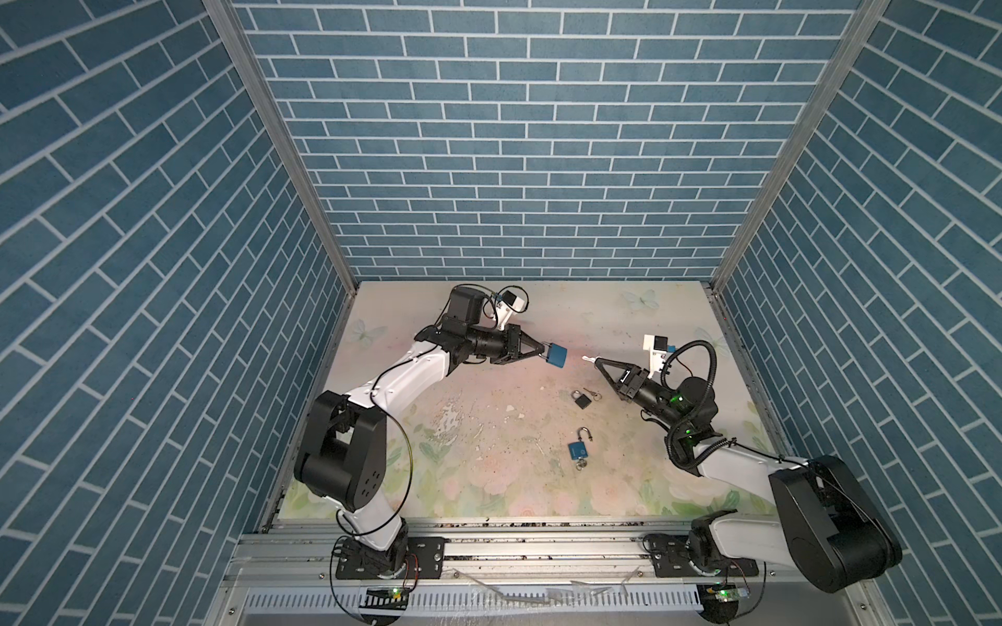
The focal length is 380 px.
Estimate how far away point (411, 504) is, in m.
0.823
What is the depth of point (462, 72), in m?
0.800
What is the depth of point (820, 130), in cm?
85.9
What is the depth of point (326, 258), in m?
1.140
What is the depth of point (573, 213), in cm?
106.0
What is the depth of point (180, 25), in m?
0.641
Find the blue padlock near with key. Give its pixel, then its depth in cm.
(577, 450), 88.3 cm
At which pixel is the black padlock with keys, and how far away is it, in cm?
(583, 400), 97.6 cm
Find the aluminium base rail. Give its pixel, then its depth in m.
(498, 573), 0.746 m
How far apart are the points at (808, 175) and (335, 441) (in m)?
1.106
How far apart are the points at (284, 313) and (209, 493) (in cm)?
40.3
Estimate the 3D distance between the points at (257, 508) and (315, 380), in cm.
33.5
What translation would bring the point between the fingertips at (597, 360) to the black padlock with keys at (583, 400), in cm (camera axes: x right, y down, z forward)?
0.0, 12.1, 17.8
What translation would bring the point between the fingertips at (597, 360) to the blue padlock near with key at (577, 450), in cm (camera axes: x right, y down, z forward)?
-2.7, 21.7, 8.5
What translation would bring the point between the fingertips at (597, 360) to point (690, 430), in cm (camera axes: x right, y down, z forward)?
14.2, 11.2, -11.7
